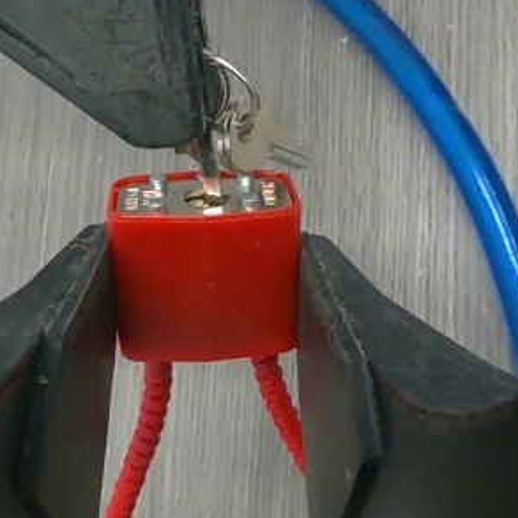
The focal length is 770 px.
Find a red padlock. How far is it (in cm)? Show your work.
Location: (204, 257)
Edge pixels: (203, 200), (207, 359)
Span in the image = sqrt((207 - 203)^2 + (359 - 200)^2) = 159 px
True span ≈ 2.9 cm
Distance from the camera = focal length * true span / span in the image = 770 * 2.9 / 159 = 14.0 cm
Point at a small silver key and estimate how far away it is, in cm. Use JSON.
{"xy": [257, 142], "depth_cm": 13.8}
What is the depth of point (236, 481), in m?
0.240
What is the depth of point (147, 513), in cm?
25.2
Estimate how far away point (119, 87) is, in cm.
12.1
